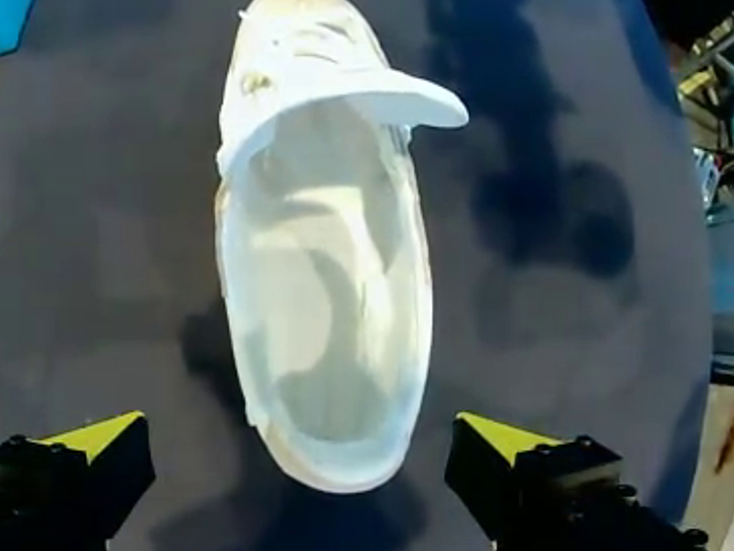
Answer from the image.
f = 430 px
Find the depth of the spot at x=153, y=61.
24.9 centimeters
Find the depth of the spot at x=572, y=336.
29.0 centimeters
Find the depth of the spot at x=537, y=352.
28.4 centimeters
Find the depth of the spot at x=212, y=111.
25.5 centimeters
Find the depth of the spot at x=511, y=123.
29.3 centimeters
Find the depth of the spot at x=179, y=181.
24.8 centimeters
